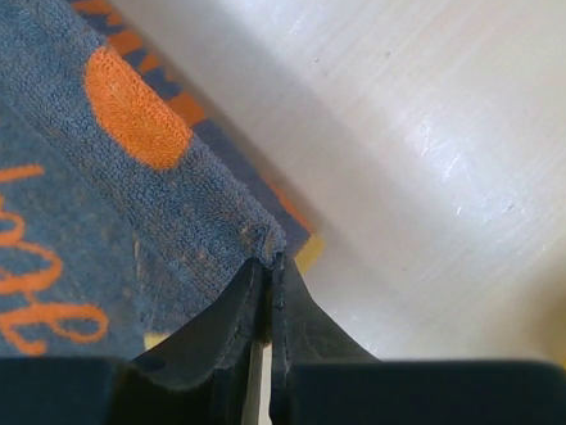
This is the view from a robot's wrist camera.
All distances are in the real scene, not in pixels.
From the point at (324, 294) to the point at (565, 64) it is 0.14m.
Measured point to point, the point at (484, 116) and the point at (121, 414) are 0.21m apart.
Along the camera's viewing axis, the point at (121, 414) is 0.04m out.
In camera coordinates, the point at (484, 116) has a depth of 0.22m.
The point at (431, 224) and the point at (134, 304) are 0.13m apart.
